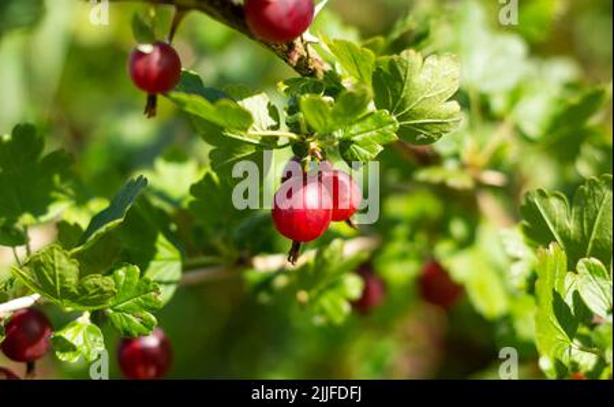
Given 45 cm, is the green leaf at (557, 310) nearer the camera than that? -> Yep.
Which is farther from the spot the photo was taken from, the spot at pixel (516, 317) or the ripe red gooseberry at (302, 211)? -> The spot at pixel (516, 317).
Range to the spot at pixel (404, 118)? Roughly is fine. -> Roughly 33 cm.
I'd like the distance from the camera to the spot at pixel (370, 269). Roughly is fine. -> Roughly 46 cm.
